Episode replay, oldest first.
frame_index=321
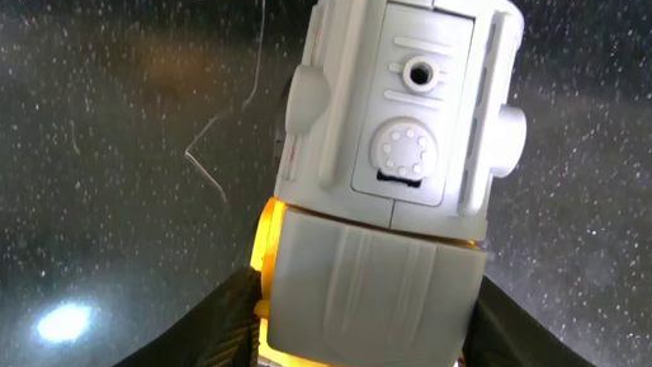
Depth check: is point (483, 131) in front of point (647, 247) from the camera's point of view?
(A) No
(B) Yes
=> (B)
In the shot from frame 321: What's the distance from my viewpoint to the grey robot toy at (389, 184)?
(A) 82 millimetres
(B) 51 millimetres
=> (A)
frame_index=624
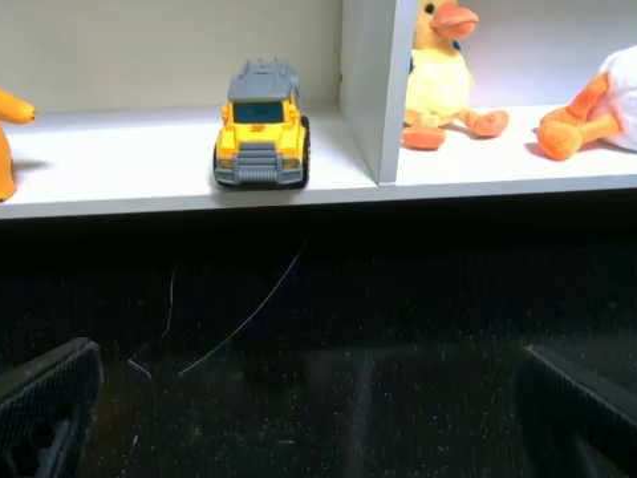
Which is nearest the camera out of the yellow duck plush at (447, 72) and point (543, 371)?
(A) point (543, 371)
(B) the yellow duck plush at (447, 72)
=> (A)
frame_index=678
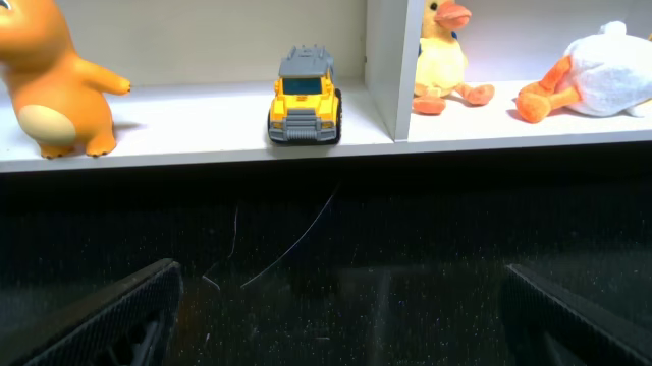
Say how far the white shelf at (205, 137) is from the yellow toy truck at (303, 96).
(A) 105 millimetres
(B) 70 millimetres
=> (A)
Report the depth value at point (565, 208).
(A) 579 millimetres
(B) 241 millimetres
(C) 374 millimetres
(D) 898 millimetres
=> (C)
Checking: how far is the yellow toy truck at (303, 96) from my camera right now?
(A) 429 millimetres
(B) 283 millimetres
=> (B)
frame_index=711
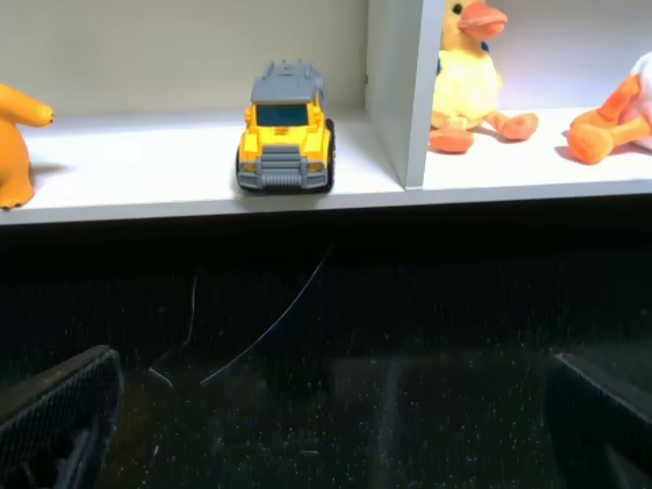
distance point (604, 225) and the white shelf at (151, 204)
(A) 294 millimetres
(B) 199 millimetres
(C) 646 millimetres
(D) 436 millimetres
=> (D)
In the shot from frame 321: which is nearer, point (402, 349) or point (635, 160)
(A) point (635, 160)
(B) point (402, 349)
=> (B)
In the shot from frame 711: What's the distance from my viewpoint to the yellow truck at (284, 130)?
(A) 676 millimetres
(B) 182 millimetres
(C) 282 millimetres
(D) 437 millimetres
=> (C)
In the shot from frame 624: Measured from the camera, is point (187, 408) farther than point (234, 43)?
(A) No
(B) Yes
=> (A)
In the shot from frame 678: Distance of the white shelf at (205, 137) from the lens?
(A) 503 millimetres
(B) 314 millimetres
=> (B)
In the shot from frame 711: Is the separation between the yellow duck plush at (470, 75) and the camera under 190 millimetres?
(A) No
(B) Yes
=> (A)
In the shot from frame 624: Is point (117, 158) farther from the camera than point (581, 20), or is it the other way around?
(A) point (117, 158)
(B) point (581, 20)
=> (B)
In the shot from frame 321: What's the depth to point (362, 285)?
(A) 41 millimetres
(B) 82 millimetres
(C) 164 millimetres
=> (B)
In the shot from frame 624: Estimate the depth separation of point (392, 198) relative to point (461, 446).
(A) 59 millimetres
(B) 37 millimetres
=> (A)
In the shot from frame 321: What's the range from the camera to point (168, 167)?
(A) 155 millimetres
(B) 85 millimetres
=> (A)
